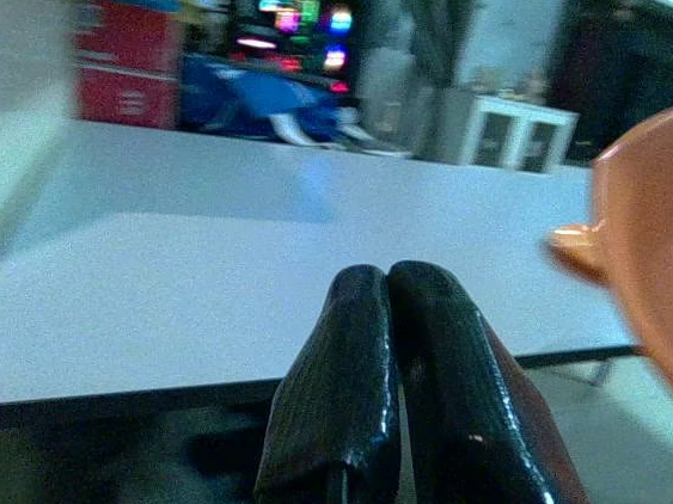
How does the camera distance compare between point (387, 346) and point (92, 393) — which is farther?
point (92, 393)

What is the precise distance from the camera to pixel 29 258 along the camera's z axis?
1.275ft

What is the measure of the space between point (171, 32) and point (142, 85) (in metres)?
0.110

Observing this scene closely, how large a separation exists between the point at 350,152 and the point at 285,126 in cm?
14.6

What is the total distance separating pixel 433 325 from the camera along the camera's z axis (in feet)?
0.237

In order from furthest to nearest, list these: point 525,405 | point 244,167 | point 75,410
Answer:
point 244,167, point 75,410, point 525,405

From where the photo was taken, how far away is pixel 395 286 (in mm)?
87

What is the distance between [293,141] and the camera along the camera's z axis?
987 millimetres

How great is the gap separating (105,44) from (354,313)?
3.200 feet

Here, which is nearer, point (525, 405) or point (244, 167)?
point (525, 405)

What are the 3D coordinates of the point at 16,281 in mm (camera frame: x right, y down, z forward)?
(-231, 21, 359)

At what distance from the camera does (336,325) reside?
74 millimetres

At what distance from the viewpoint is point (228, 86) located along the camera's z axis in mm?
942

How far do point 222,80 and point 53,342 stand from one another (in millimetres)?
738

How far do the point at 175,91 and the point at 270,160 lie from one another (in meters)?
0.257

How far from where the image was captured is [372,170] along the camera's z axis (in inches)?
34.41

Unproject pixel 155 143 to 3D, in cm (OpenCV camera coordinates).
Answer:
(-29.4, -17.7, 80.2)

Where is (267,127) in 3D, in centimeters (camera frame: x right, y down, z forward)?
(-13.8, -25.0, 97.4)

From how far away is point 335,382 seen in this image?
6.3cm

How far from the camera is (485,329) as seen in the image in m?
0.072

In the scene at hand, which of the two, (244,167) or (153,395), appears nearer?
(153,395)

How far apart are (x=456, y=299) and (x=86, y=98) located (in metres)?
0.972

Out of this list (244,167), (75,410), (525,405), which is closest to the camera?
(525,405)
